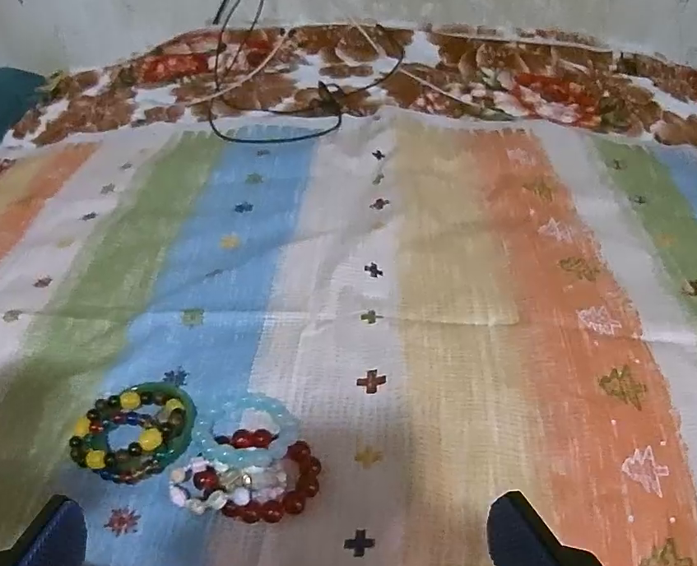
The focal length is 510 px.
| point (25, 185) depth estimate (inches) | 24.8 |
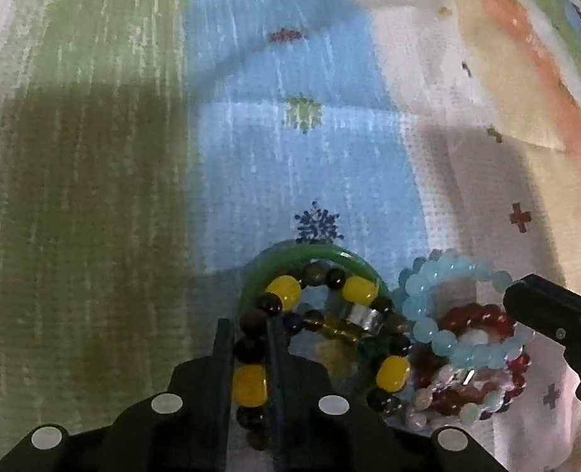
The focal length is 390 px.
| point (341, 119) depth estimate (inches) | 7.7 |
